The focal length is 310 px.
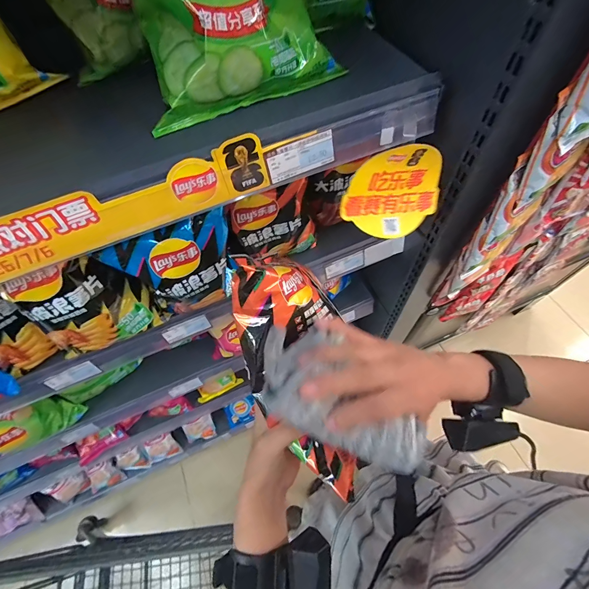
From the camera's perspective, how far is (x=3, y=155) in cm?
40.2

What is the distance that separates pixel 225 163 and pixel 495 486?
1.285ft

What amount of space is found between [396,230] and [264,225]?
0.174 meters

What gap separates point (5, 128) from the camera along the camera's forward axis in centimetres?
39.4

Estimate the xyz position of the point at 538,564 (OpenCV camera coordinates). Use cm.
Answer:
(14.6, 16.1, 18.5)

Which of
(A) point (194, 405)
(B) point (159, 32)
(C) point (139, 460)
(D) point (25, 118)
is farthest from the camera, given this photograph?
(C) point (139, 460)

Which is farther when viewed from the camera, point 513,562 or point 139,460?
point 139,460

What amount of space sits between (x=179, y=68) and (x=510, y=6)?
299mm

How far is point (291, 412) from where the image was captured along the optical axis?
22.3 cm

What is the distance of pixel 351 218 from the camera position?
348mm

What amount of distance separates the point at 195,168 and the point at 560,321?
5.892 feet

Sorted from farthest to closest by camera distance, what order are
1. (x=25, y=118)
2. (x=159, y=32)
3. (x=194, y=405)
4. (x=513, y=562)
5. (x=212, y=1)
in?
(x=194, y=405) > (x=25, y=118) > (x=159, y=32) > (x=212, y=1) > (x=513, y=562)

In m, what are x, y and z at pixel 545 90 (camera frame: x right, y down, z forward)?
(0.254, -0.207, 0.314)

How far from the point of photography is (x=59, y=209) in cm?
27.6

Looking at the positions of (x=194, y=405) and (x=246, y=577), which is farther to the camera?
(x=194, y=405)

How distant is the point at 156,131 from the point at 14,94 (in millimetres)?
190

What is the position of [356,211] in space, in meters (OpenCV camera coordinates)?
(0.070, -0.094, 0.349)

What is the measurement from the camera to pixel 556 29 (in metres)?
0.267

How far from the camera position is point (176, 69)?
0.948ft

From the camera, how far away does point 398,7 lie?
377 millimetres

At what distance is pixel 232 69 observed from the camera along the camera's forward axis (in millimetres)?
291

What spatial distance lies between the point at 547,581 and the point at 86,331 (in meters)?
0.501

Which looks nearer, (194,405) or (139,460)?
(194,405)
